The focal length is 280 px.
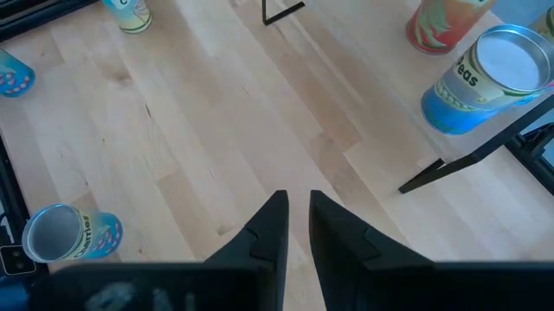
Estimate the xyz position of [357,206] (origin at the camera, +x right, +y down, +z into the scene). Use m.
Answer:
(0.128, 0.082, 0.441)

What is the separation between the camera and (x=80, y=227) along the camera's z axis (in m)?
0.335

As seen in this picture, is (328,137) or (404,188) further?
(328,137)

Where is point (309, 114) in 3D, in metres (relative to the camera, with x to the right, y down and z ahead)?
(0.058, -0.069, 0.490)

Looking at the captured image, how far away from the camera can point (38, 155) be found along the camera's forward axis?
466mm

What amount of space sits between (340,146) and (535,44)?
0.887 feet

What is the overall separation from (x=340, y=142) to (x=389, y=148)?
0.082 m

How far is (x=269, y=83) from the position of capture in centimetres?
51.0

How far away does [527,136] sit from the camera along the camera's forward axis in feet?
1.476

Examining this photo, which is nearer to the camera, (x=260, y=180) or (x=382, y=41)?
(x=382, y=41)

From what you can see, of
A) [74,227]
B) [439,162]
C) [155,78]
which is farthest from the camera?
[155,78]

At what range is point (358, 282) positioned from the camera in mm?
69

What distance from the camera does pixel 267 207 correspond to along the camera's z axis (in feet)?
0.272

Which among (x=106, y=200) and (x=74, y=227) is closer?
(x=74, y=227)

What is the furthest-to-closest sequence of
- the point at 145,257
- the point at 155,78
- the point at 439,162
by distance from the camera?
1. the point at 155,78
2. the point at 439,162
3. the point at 145,257

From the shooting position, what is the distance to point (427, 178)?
366 mm

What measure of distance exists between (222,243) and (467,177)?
40.9cm

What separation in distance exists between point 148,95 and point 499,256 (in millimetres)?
629

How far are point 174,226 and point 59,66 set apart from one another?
0.386m

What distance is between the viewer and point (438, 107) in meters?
0.301

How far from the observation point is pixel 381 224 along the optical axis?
432 mm

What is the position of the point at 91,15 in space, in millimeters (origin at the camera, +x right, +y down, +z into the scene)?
(-375, -282, 561)

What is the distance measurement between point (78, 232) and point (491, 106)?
46.4 centimetres
